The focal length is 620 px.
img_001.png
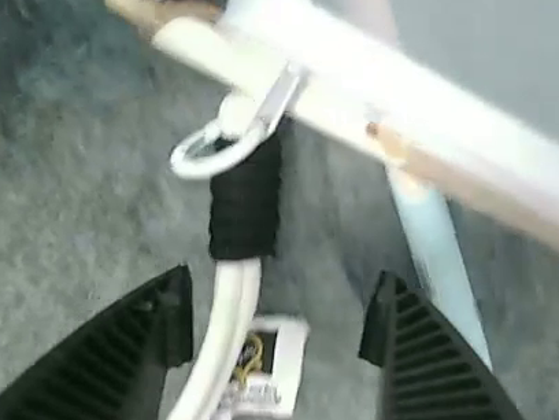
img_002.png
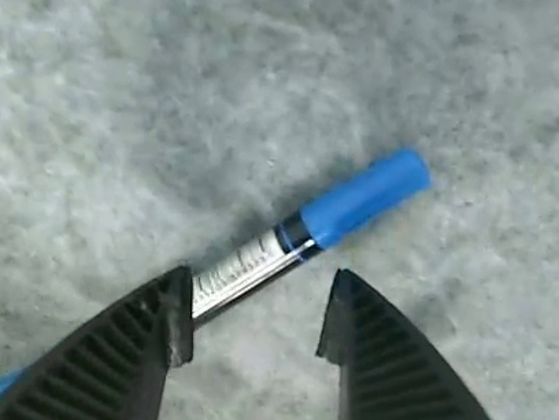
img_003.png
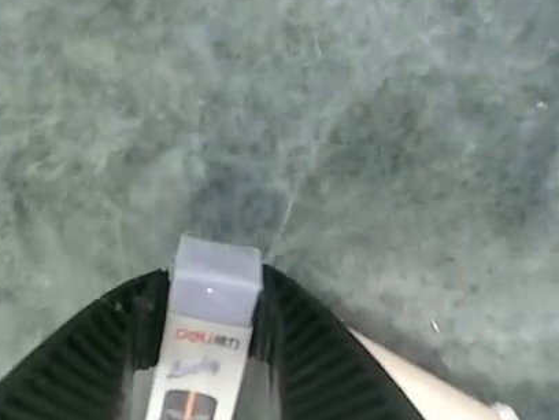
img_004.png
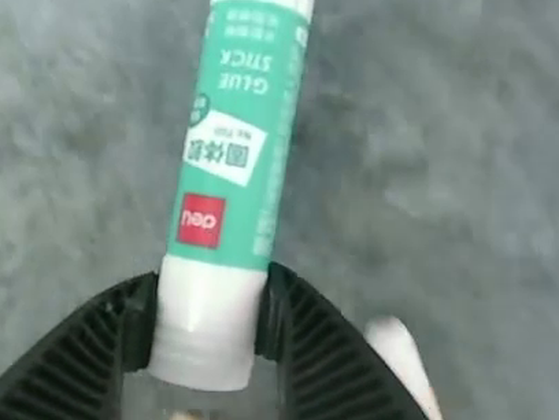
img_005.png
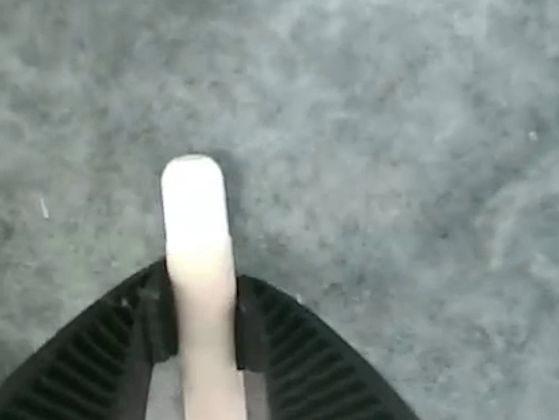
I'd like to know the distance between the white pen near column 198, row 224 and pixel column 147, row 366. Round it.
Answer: 0.03m.
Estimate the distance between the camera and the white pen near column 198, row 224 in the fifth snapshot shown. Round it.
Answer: 0.11m.
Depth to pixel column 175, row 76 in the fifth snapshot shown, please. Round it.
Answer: 0.11m.
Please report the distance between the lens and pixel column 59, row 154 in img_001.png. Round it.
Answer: 0.16m.
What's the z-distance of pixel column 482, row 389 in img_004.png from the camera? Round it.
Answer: 0.16m.
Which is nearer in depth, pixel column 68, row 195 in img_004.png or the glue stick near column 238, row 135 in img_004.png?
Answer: The glue stick near column 238, row 135 in img_004.png.
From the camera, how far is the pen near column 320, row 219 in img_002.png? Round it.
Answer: 0.13m.
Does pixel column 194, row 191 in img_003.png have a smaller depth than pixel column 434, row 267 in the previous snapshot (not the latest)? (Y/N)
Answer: Y.
